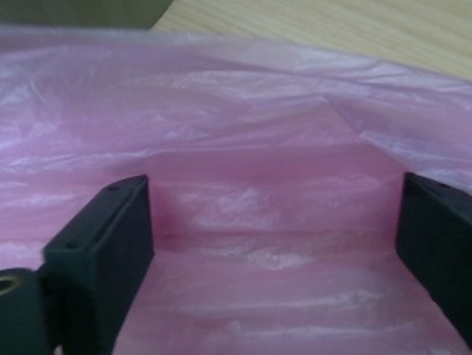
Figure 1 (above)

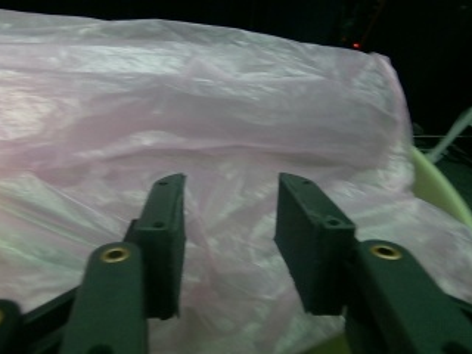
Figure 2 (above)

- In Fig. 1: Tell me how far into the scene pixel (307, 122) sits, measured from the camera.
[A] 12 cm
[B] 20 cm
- A
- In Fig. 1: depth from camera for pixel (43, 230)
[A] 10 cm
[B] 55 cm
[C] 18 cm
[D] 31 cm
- A
